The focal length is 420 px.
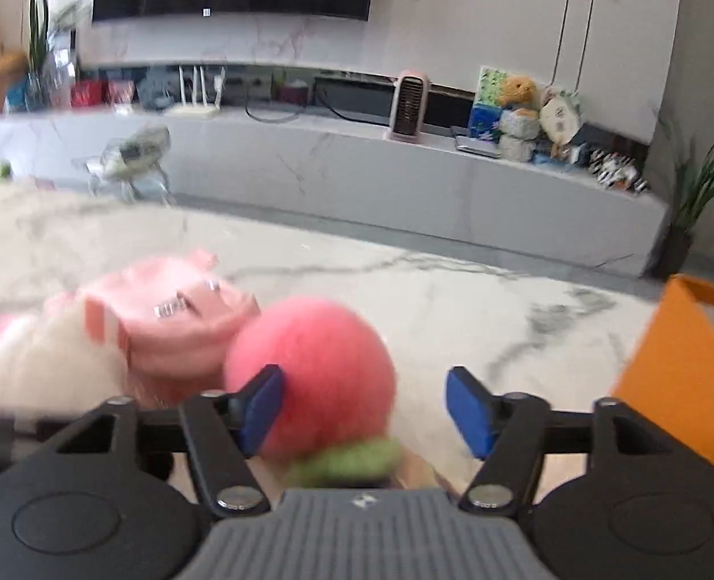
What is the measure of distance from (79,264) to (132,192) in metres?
1.18

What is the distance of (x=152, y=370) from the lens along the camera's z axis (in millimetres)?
189

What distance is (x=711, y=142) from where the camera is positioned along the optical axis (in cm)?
131.3

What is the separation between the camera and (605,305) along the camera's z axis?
1.250 ft

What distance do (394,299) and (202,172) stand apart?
52.47 inches

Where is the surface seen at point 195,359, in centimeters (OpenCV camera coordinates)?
(-7.8, 3.4, 19.6)

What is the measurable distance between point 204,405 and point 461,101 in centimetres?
162.0

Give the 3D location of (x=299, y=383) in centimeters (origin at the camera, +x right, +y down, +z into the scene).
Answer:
(-2.3, 3.7, 16.6)

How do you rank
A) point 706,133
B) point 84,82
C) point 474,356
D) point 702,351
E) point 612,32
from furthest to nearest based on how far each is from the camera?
point 84,82
point 706,133
point 612,32
point 474,356
point 702,351

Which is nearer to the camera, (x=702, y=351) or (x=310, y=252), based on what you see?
(x=702, y=351)

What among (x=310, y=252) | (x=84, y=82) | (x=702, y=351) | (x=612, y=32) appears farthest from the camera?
(x=84, y=82)

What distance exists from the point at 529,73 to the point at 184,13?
1333 mm

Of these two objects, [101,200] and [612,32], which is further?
[612,32]

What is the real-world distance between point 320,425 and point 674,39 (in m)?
1.94

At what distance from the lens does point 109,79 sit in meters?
1.56

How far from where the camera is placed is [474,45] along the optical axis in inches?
52.46

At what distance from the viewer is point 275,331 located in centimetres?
18.0

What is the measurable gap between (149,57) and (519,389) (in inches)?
75.47

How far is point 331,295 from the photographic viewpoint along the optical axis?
0.34m

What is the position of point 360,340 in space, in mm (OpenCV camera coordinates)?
(1, 22, 184)

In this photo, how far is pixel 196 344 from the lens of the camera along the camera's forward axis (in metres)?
0.20

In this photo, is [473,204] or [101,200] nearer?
[101,200]

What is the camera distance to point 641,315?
0.37m
